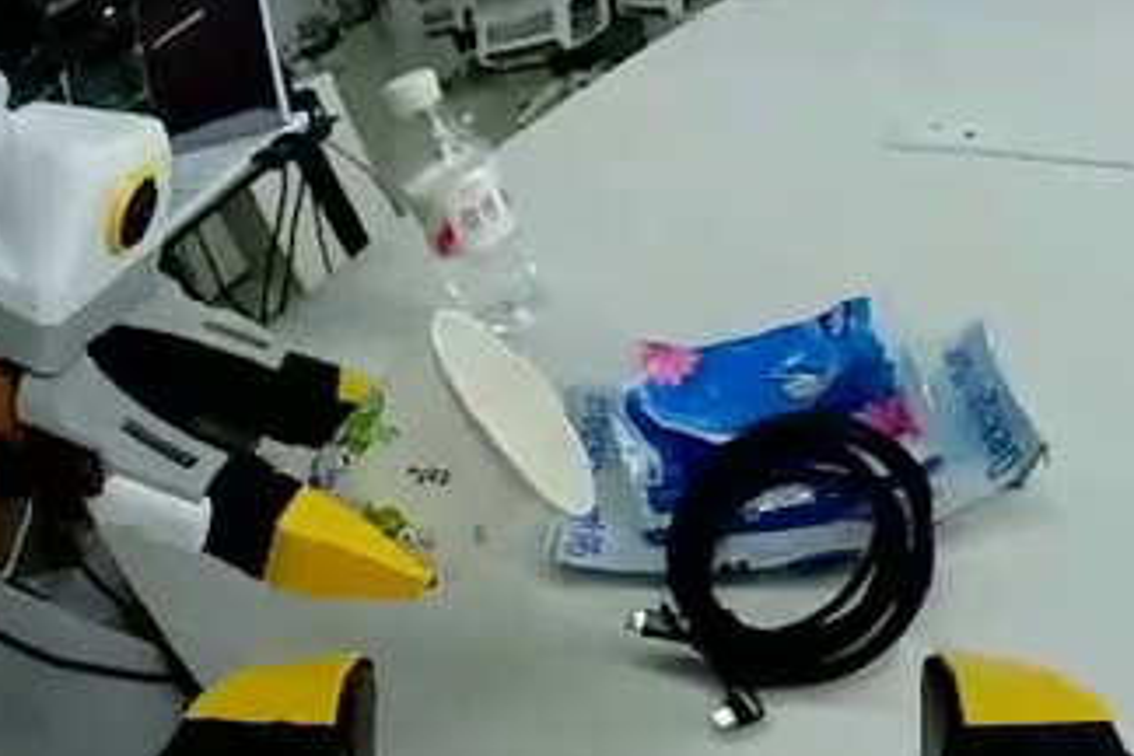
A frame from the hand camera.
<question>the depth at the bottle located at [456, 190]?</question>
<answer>Maybe 41.7 centimetres.</answer>
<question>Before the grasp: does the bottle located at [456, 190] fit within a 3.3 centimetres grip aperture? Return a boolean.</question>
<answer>false</answer>
